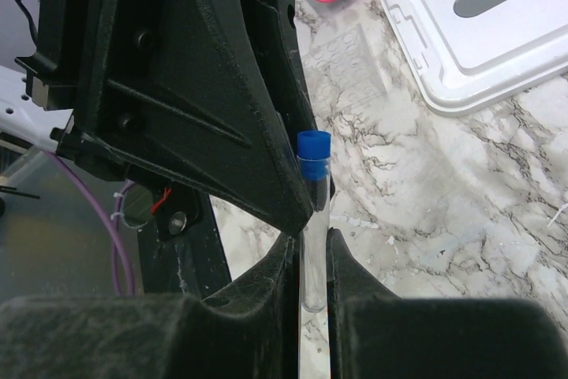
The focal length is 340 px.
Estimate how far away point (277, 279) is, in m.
0.088
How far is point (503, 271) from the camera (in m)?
0.266
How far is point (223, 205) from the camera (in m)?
0.420
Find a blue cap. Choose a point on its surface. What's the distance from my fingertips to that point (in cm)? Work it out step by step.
Where the fingertips would meet: pixel (315, 235), depth ≈ 14.9 cm
Blue cap: pixel (312, 138), depth ≈ 12.5 cm
Ahead = object depth - fingertip depth = 12.5 - 14.9 = -2.4 cm
Right of the fingertips ≈ 0.0 cm
Down from the fingertips ≈ -3.8 cm
Total distance = √(ahead² + right² + down²) = √((-2.4)² + 0.0² + (-3.8)²) = 4.5 cm
